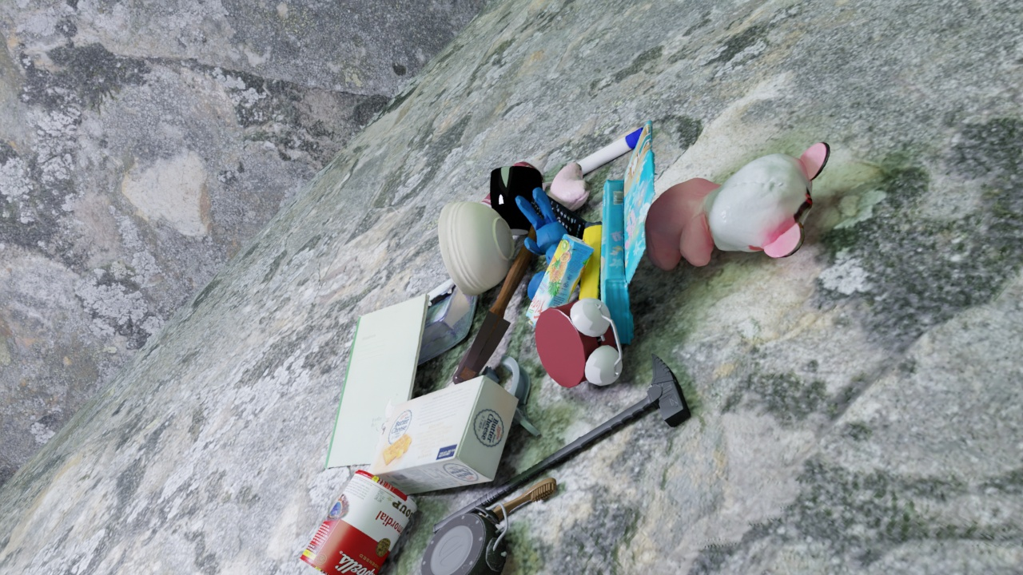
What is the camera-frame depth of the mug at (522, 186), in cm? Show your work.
Opposite edges: (516, 165), (516, 235)
Real span across the line of sight ≈ 11.6 cm
Span in pixels = 235 − 165 = 70 px
Focal length ≈ 730 px
Depth = focal length × real span ÷ span in pixels = 730 × 11.6 ÷ 70 = 121.0 cm
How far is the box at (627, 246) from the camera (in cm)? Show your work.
Opposite edges: (638, 139), (630, 343)
Real span across the line of sight ≈ 24.3 cm
Span in pixels = √((638 − 630)² + (343 − 139)²) = 204 px
Depth = focal length × real span ÷ span in pixels = 730 × 24.3 ÷ 204 = 87.0 cm
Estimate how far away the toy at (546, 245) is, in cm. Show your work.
Opposite edges: (533, 188), (533, 298)
Real span across the line of sight ≈ 15.3 cm
Span in pixels = 298 − 188 = 110 px
Depth = focal length × real span ÷ span in pixels = 730 × 15.3 ÷ 110 = 101.5 cm
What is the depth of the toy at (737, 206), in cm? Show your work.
Opposite edges: (649, 257), (829, 147)
Real span across the line of sight ≈ 23.5 cm
Span in pixels = √((829 − 649)² + (257 − 147)²) = 211 px
Depth = focal length × real span ÷ span in pixels = 730 × 23.5 ÷ 211 = 81.3 cm
